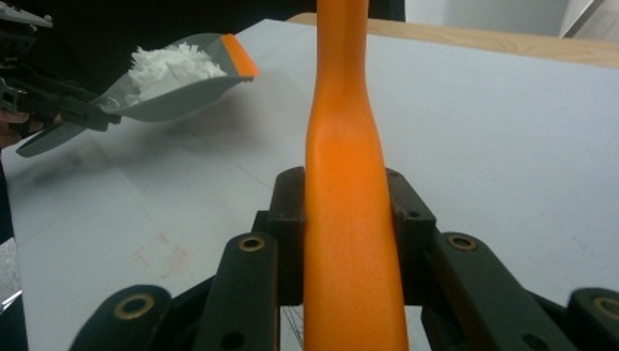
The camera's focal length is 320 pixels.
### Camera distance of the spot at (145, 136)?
15.6 inches.

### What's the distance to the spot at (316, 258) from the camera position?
3.0 inches from the camera.

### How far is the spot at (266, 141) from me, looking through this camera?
Roughly 13.2 inches.

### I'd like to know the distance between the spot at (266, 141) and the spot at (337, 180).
It's about 10.0 inches.

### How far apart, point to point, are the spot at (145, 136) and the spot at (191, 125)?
That's roughly 2.4 inches.

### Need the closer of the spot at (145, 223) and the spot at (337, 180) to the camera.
The spot at (337, 180) is closer to the camera.

